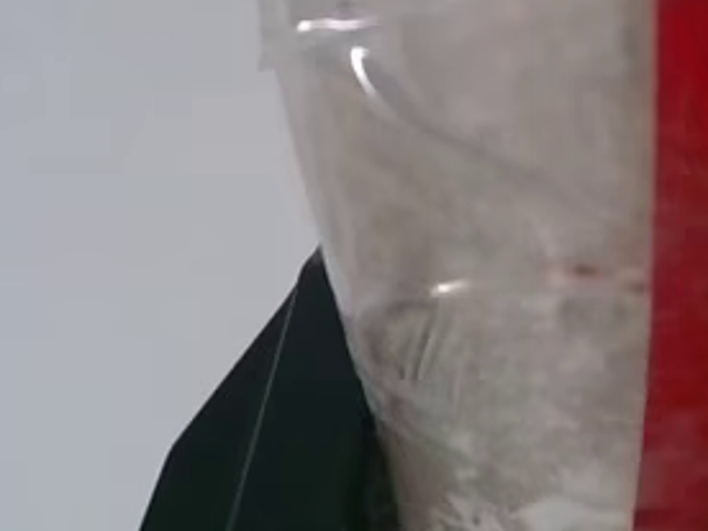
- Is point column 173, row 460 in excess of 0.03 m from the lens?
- yep
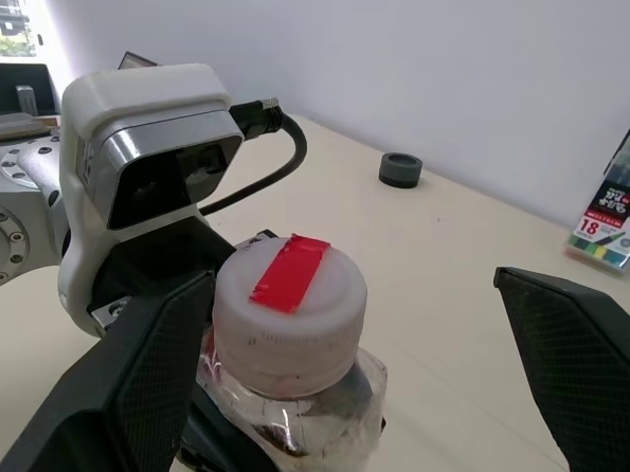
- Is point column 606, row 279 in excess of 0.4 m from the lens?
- yep
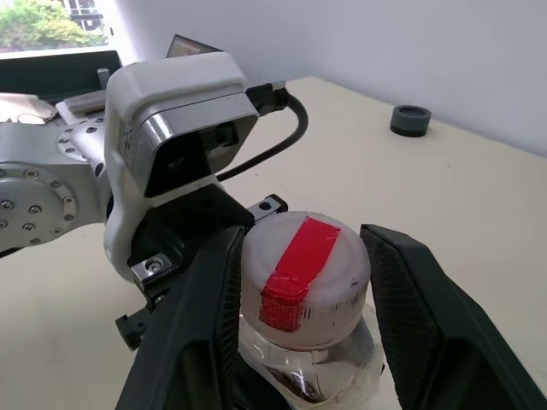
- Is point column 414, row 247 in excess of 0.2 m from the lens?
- nope
